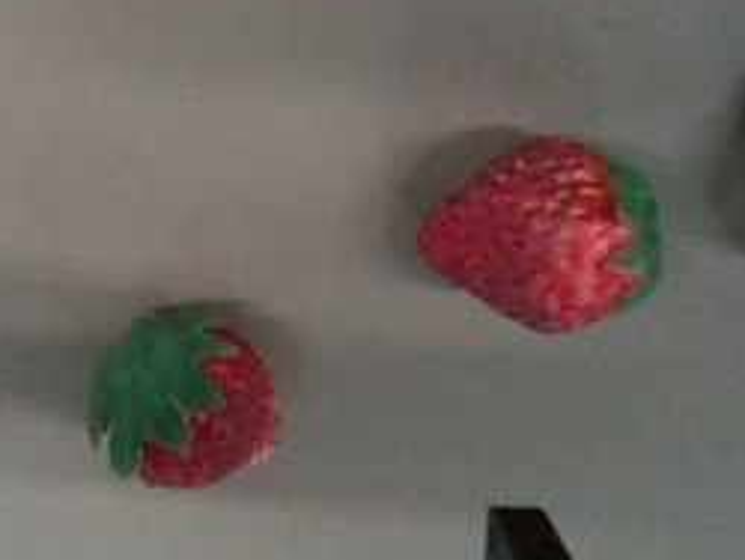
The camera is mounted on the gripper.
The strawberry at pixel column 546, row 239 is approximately 33mm in width.
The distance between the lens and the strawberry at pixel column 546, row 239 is 184mm.
